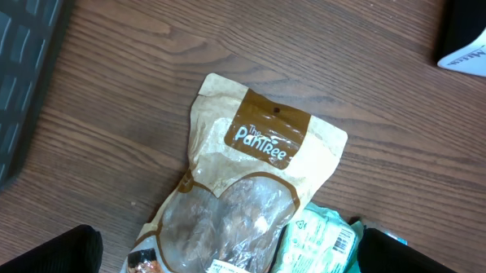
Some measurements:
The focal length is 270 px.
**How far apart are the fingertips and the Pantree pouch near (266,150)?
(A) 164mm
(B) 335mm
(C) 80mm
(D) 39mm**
(A)

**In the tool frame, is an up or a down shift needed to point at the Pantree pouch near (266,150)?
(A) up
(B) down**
(B)

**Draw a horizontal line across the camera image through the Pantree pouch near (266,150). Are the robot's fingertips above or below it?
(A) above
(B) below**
(B)

